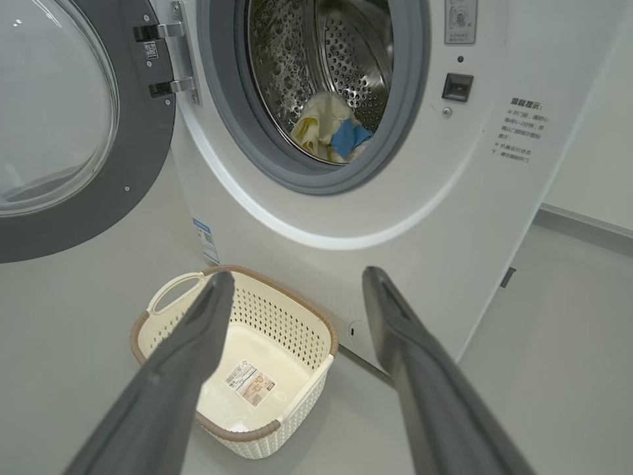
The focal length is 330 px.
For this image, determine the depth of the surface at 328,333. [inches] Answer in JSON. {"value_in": 19.2}
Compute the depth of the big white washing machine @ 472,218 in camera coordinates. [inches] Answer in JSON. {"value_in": 12.5}
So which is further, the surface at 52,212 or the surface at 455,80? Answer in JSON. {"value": "surface at 52,212"}
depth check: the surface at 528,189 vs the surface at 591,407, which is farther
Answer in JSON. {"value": "surface at 591,407"}
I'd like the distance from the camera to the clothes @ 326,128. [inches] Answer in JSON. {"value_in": 22.4}
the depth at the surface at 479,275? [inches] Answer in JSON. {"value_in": 13.6}
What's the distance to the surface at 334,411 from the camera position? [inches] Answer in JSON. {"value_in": 20.8}
